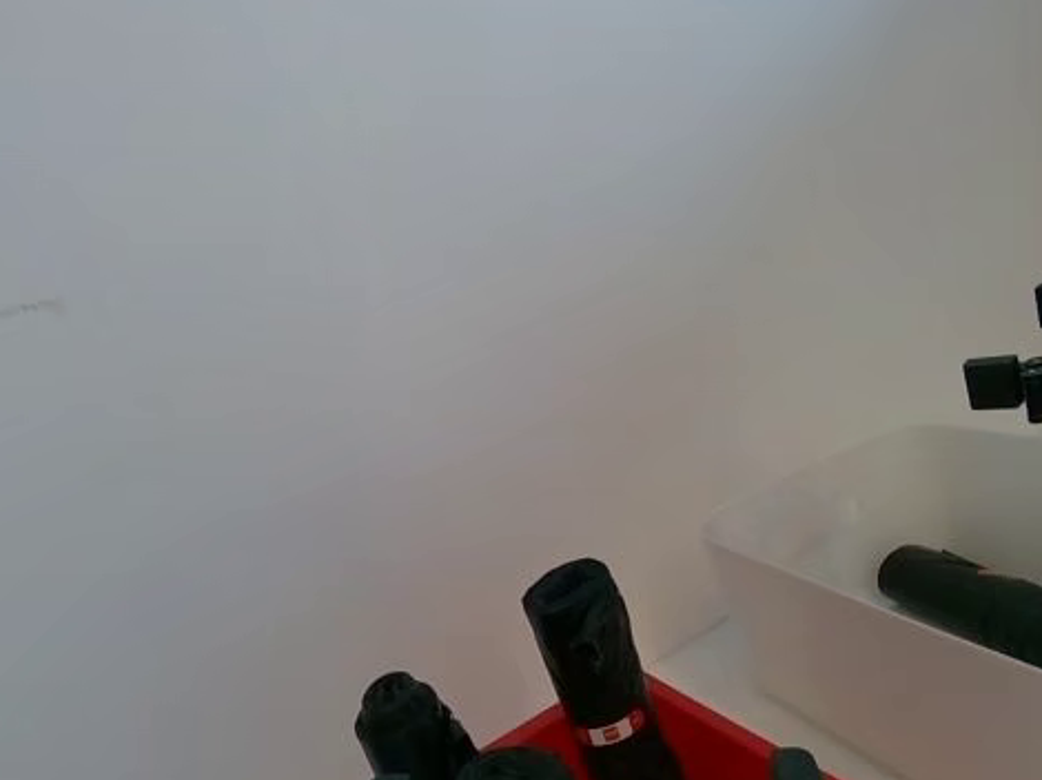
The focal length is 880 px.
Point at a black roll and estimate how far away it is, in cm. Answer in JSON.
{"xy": [575, 606], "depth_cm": 39.2}
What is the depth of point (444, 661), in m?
0.553
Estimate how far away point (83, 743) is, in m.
0.456
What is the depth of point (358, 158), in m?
0.474
